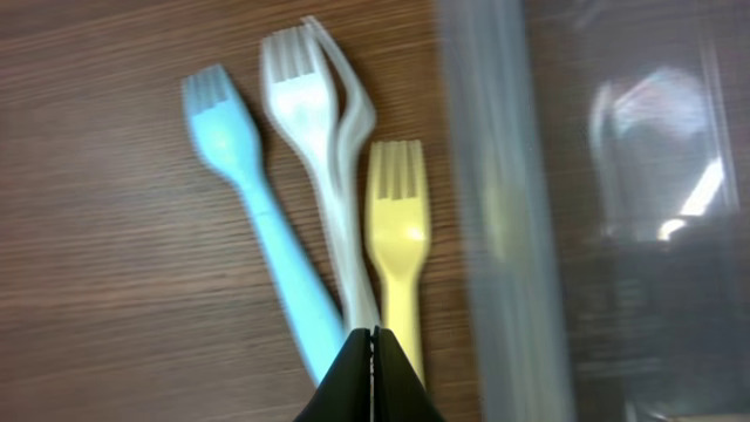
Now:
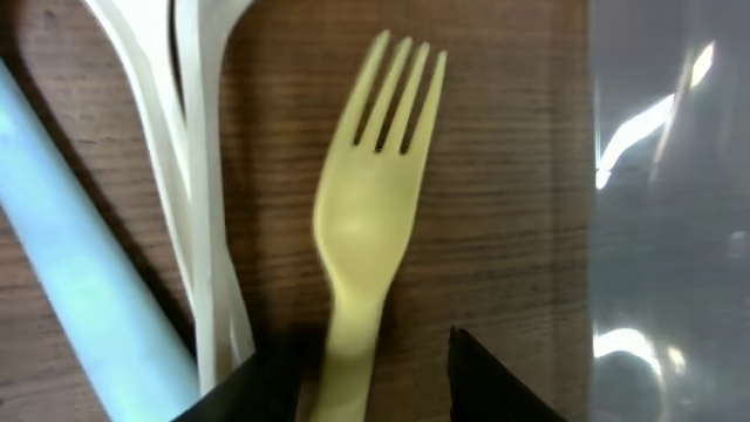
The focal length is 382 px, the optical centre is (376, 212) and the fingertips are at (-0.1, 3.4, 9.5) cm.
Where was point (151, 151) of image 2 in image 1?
[325, 211]
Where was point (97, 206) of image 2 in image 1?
[302, 242]
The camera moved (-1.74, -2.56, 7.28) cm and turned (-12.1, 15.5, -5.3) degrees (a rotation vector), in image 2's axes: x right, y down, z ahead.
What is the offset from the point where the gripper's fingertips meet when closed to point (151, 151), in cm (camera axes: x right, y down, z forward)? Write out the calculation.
In image 1: (325, 211)
Lens distortion: small
With the camera's turn undone = (325, 211) rotated by (12.1, -15.5, 5.3) degrees = (214, 115)
Shift in x = 214 − 151 = 63 px
Pixels from centre = 214 − 376 = -162 px
Depth = (focal length × move right − pixels from centre × move ahead) ÷ shift = (382 × (-1.74) − (-162) × 7.28) ÷ 63 = (-664.68 − (-1179.36)) ÷ 63 = 514.68 ÷ 63 = 8.2 cm
Right of the camera = (x − centre x) × depth ÷ focal length = (151 − 376) × 8.2 ÷ 382 = -4.8 cm
Down from the camera = (y − centre y) × depth ÷ focal length = (151 − 212) × 8.2 ÷ 382 = -1.3 cm
Offset = (right, down, depth) − fingertips = (-4.8, -1.3, 8.2) − (-0.1, 3.4, 9.5) = (-4.7, -4.7, -1.3) cm
If I closed now, would that point be between the fingertips? no
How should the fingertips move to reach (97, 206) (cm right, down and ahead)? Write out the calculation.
In image 1: (302, 242)
Lens distortion: small
With the camera's turn undone = (302, 242) rotated by (12.1, -15.5, 5.3) degrees = (186, 147)
Shift in x = 186 − 97 = 89 px
Pixels from centre = 186 − 376 = -190 px
Depth = (focal length × move right − pixels from centre × move ahead) ÷ shift = (382 × (-1.74) − (-190) × 7.28) ÷ 89 = (-664.68 − (-1383.2)) ÷ 89 = 718.52 ÷ 89 = 8.1 cm
Right of the camera = (x − centre x) × depth ÷ focal length = (97 − 376) × 8.1 ÷ 382 = -5.9 cm
Down from the camera = (y − centre y) × depth ÷ focal length = (206 − 212) × 8.1 ÷ 382 = -0.1 cm
Offset = (right, down, depth) − fingertips = (-5.9, -0.1, 8.1) − (-0.1, 3.4, 9.5) = (-5.8, -3.5, -1.4) cm
If I closed now, would that point be between the fingertips? no
